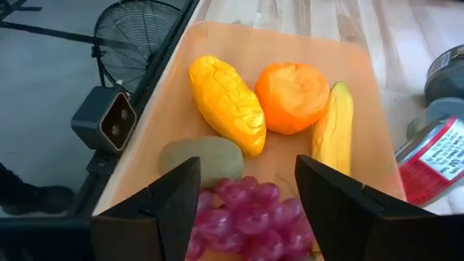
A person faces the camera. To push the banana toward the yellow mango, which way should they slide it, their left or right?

right

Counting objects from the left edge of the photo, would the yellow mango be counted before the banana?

yes

